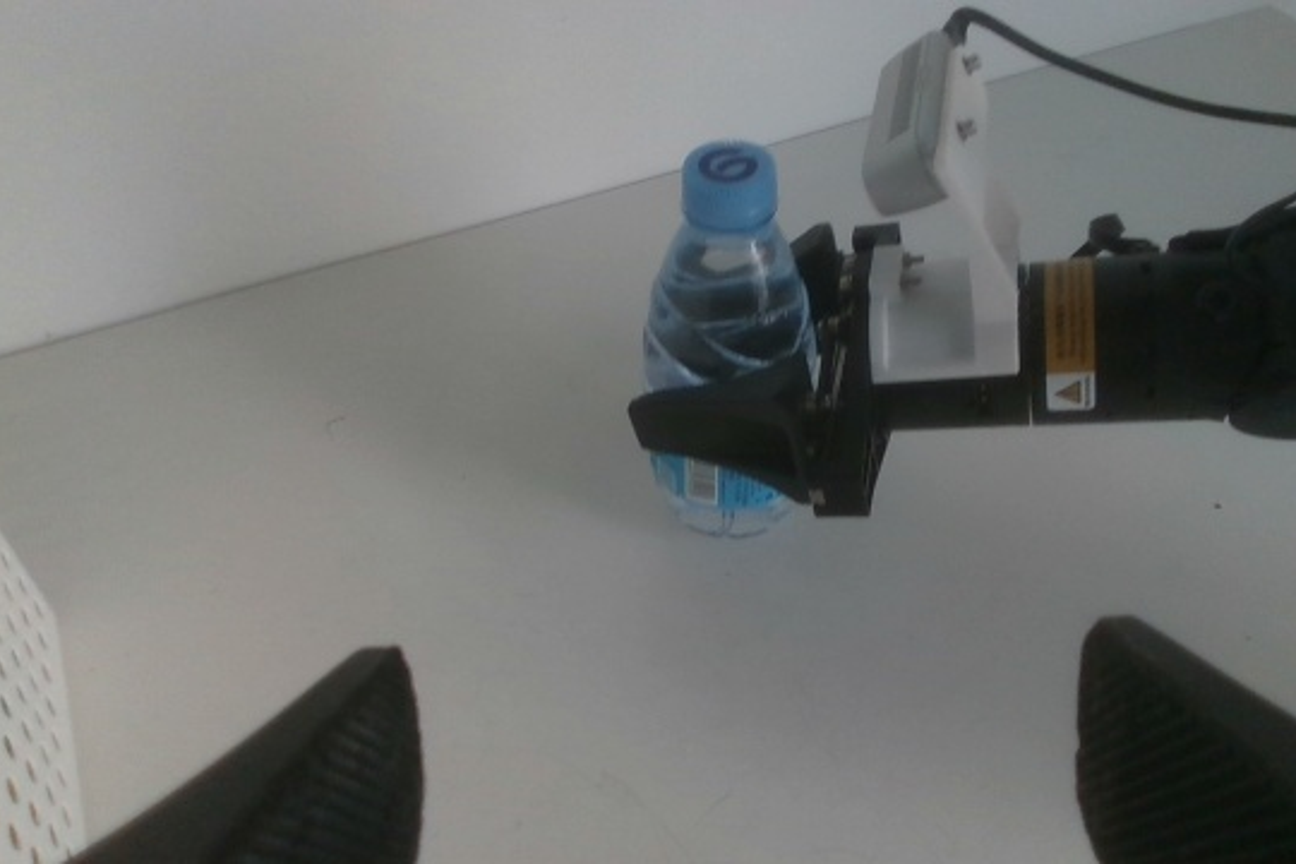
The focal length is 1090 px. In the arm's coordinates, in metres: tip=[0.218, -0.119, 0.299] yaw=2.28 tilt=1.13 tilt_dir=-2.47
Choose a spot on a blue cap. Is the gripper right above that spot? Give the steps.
Blue cap: pixel (728, 169)
Going straight down, the gripper lands: below the picture
Error right in the picture ≈ 0.005 m
Error up in the picture ≈ 0.246 m
Picture right, in the arm's axes = (cos(yaw), sin(yaw)) = (cos(2.28), sin(2.28)) = (-0.651, 0.759)
Picture up, in the arm's axes = (-sin(yaw), cos(yaw)) = (-0.759, -0.651)
Move = error right × picture right + error up × picture up = 0.005 × (-0.651, 0.759) + 0.246 × (-0.759, -0.651) = (-0.190, -0.156) m
Goal = tip + move = (0.218, -0.119) + (-0.190, -0.156) = (0.028, -0.275) m
Distance to move = √((-0.190)² + (-0.156)²) = 0.246 m
Lined up (within 0.02 m)? 0.246 ≥ 0.02, so no
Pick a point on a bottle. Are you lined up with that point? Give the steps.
Bottle: pixel (728, 322)
Going straight down, the gripper lands: below the picture
Error right in the picture ≈ 0.006 m
Error up in the picture ≈ 0.224 m
Picture right, in the arm's axes = (cos(yaw), sin(yaw)) = (cos(2.28), sin(2.28)) = (-0.651, 0.759)
Picture up, in the arm's axes = (-sin(yaw), cos(yaw)) = (-0.759, -0.651)
Move = error right × picture right + error up × picture up = 0.006 × (-0.651, 0.759) + 0.224 × (-0.759, -0.651) = (-0.174, -0.141) m
Goal = tip + move = (0.218, -0.119) + (-0.174, -0.141) = (0.044, -0.260) m
Distance to move = √((-0.174)² + (-0.141)²) = 0.224 m
Lined up (within 0.02 m)? 0.224 ≥ 0.02, so no
